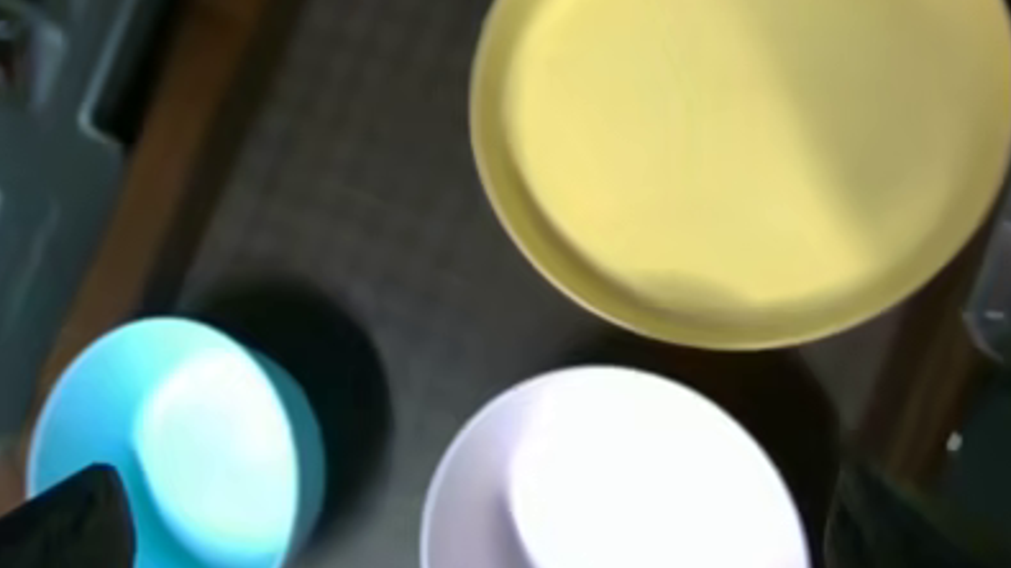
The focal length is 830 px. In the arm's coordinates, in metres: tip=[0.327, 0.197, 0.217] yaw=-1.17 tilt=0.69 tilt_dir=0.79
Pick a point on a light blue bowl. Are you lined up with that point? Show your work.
Light blue bowl: at (172, 405)
Where the gripper would land if lowered vertically: (647, 443)
Error right in the image ≈ -0.200 m
Error up in the image ≈ 0.012 m
Image right, in the arm's axes = (cos(yaw), sin(yaw)) = (cos(-1.17), sin(-1.17)) = (0.390, -0.921)
Image up, in the arm's axes = (-sin(yaw), cos(yaw)) = (0.921, 0.390)
Move = error right · image right + error up · image up = -0.200 · (0.390, -0.921) + 0.012 · (0.921, 0.390) = (-0.067, 0.189) m
Goal = tip + move = (0.327, 0.197) + (-0.067, 0.189) = (0.260, 0.386) m
Length of the move = √((-0.067)² + 0.189²) = 0.201 m
Lined up (within 0.02 m)? 0.201 ≥ 0.02, so no
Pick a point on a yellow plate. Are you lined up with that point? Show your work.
Yellow plate: at (746, 90)
Where the gripper would land if lowered vertically: (647, 443)
Error right in the image ≈ 0.041 m
Error up in the image ≈ 0.128 m
Image right, in the arm's axes = (cos(yaw), sin(yaw)) = (cos(-1.17), sin(-1.17)) = (0.390, -0.921)
Image up, in the arm's axes = (-sin(yaw), cos(yaw)) = (0.921, 0.390)
Move = error right · image right + error up · image up = 0.041 · (0.390, -0.921) + 0.128 · (0.921, 0.390) = (0.134, 0.012) m
Goal = tip + move = (0.327, 0.197) + (0.134, 0.012) = (0.461, 0.209) m
Length of the move = √(0.134² + 0.012²) = 0.135 m
Lined up (within 0.02 m)? 0.135 ≥ 0.02, so no
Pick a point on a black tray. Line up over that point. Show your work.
Black tray: at (364, 275)
Where the gripper would land if lowered vertically: (647, 443)
Error right in the image ≈ -0.113 m
Error up in the image ≈ 0.066 m
Image right, in the arm's axes = (cos(yaw), sin(yaw)) = (cos(-1.17), sin(-1.17)) = (0.390, -0.921)
Image up, in the arm's axes = (-sin(yaw), cos(yaw)) = (0.921, 0.390)
Move = error right · image right + error up · image up = -0.113 · (0.390, -0.921) + 0.066 · (0.921, 0.390) = (0.017, 0.130) m
Goal = tip + move = (0.327, 0.197) + (0.017, 0.130) = (0.344, 0.327) m
Length of the move = √(0.017² + 0.130²) = 0.131 m
Lined up to begin with (within 0.02 m)? 0.131 ≥ 0.02, so no
